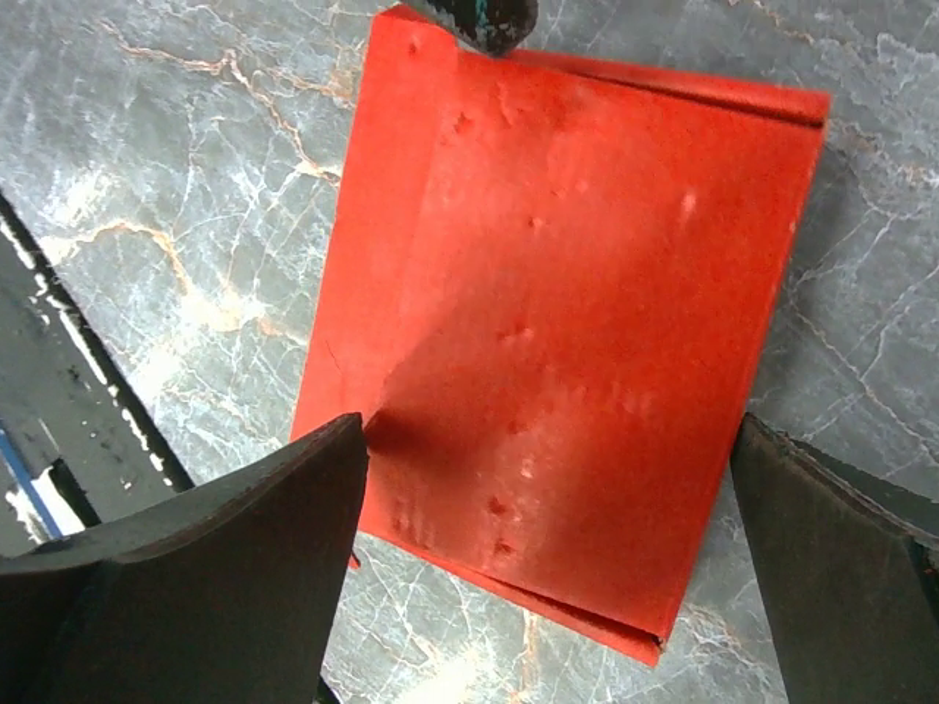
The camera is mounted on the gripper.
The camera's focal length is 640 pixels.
Verify: width of the box > 20 cm? Return a boolean. Answer: False
